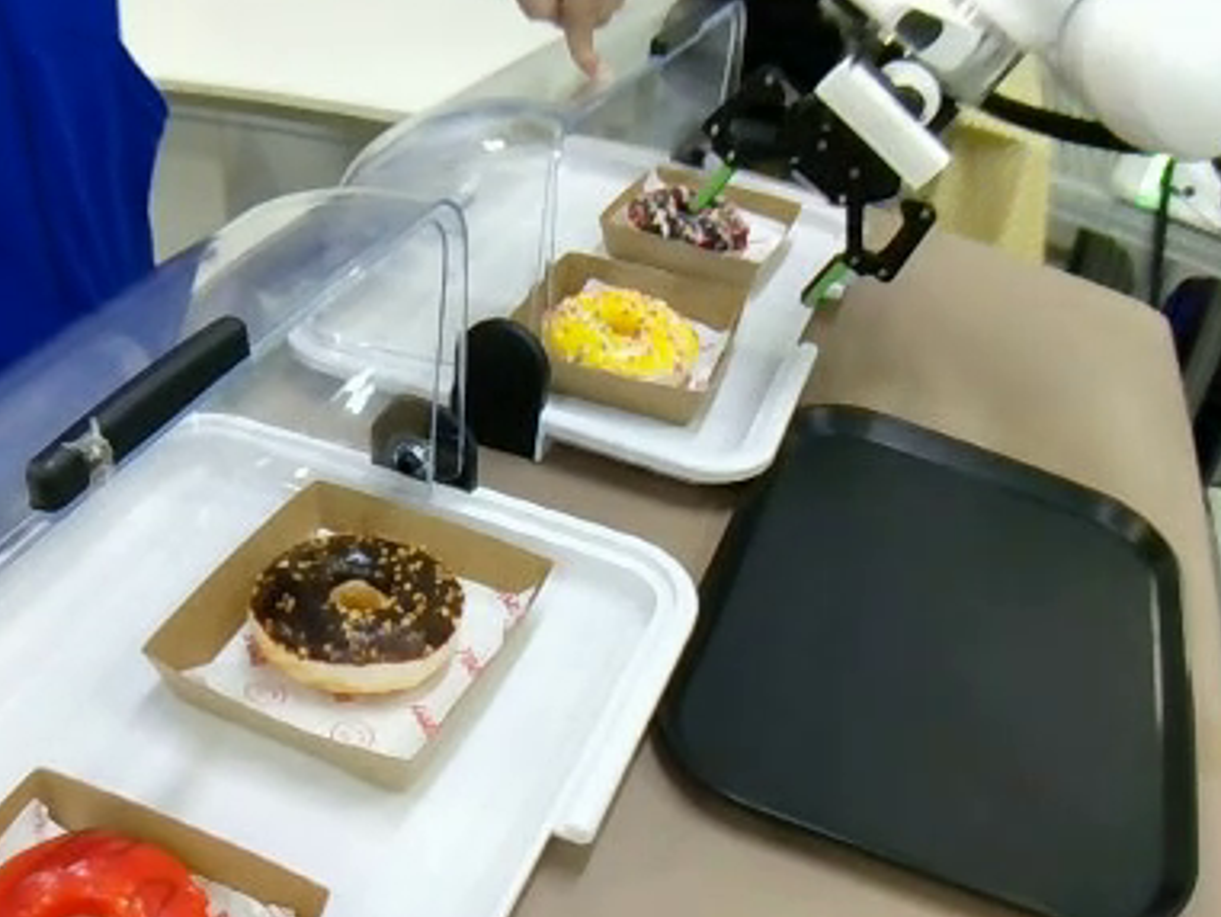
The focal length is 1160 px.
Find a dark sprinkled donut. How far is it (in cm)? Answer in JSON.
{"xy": [354, 601], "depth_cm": 50.5}
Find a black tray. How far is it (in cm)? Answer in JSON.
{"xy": [937, 674], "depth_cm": 53.1}
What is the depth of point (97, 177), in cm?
62.9
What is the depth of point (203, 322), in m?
0.36
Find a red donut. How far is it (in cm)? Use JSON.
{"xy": [91, 915], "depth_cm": 37.8}
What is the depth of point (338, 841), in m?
0.44
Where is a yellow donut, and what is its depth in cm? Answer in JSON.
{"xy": [623, 331], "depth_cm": 68.4}
